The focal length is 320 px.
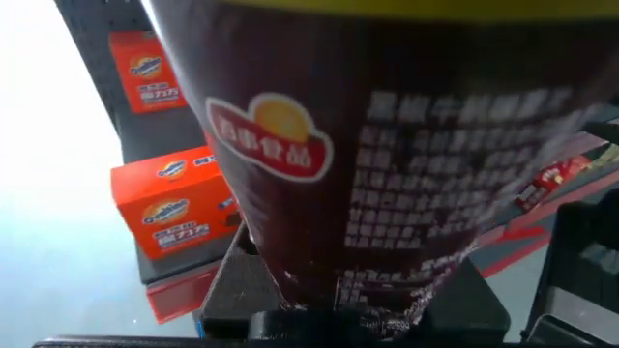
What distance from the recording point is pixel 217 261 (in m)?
0.324
